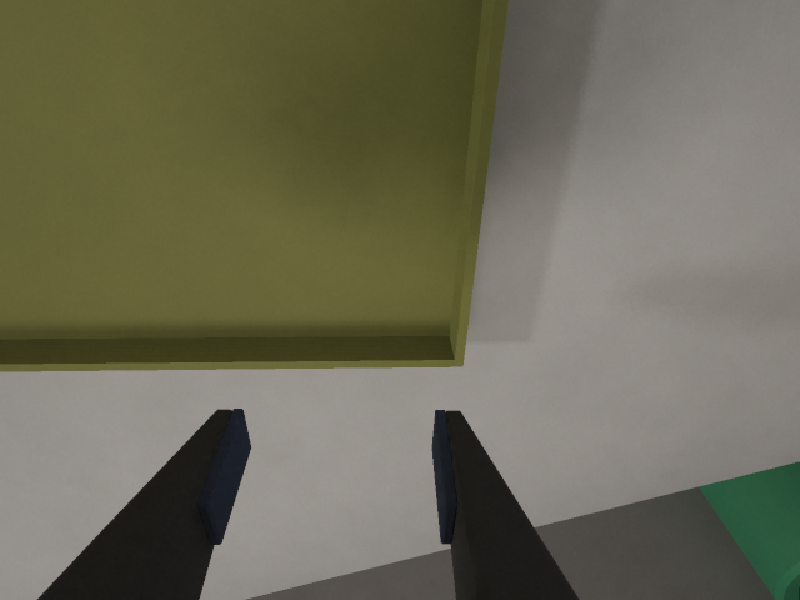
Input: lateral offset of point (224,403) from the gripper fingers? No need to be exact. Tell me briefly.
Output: It's 6 cm to the left.
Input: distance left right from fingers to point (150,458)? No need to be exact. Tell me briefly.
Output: 10 cm to the left or so.
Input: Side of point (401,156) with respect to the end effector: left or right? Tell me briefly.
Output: Point (401,156)? right.
